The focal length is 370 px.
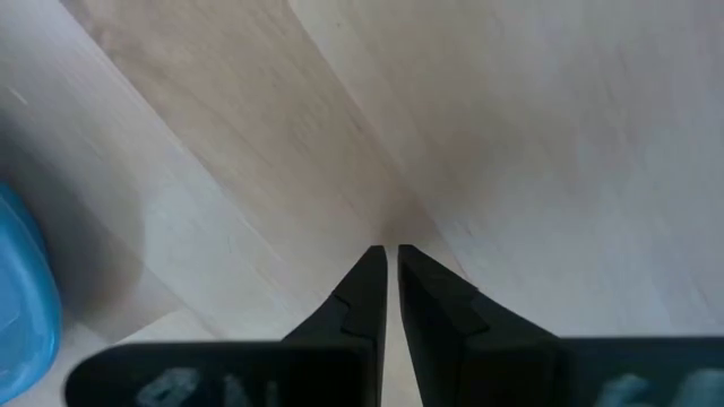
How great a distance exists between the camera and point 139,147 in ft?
0.35

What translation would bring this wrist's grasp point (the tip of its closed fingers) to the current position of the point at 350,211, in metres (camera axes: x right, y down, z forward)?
(-0.014, -0.016, 0.001)

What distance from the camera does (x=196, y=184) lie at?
11.1 centimetres

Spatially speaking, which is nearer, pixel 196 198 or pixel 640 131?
pixel 640 131

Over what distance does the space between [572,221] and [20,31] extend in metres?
0.16

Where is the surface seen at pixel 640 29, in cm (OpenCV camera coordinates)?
(6.3, -4.0, 8.2)

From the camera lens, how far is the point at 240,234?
0.12 m

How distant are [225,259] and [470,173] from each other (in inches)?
3.26

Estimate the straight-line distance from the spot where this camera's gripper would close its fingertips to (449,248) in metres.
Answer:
0.02

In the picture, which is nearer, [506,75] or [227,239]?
[506,75]

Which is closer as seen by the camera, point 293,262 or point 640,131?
point 640,131

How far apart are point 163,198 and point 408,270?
0.08 metres

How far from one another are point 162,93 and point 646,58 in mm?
122

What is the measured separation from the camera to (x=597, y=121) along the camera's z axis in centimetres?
9.2

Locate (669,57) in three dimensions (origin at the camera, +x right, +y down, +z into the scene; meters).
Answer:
(0.071, -0.034, 0.084)

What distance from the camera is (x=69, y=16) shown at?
9.3cm

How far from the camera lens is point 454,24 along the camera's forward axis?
0.09m

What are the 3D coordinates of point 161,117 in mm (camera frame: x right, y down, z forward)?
(-57, -25, 103)

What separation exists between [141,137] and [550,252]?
0.13 metres

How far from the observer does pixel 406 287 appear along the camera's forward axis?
9.8 cm

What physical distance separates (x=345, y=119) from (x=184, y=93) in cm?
4.4

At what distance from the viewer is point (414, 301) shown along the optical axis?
92 millimetres

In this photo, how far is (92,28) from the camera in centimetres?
9.4

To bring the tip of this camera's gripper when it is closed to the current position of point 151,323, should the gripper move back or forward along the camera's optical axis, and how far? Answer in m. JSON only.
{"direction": "forward", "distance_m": 0.029}

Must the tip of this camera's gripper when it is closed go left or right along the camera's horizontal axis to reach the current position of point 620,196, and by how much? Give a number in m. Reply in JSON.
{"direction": "right", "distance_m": 0.060}
